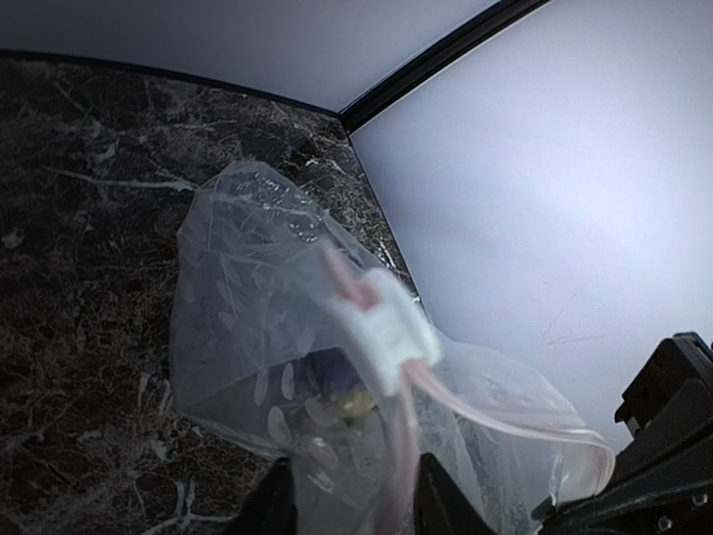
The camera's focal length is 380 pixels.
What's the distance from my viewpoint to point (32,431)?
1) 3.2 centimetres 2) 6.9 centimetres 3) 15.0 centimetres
3)
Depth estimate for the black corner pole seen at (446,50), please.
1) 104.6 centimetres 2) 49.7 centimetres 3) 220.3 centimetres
2)
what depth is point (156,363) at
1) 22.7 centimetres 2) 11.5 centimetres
1)
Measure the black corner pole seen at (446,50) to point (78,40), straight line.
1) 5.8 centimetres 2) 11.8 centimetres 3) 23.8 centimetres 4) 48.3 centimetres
4)
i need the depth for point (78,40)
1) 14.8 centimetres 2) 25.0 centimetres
2)
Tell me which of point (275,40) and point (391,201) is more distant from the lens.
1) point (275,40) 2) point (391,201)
2)
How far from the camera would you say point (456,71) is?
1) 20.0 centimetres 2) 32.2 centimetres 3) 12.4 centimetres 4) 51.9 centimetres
4)
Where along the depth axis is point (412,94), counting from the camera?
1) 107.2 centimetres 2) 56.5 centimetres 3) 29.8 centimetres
2)
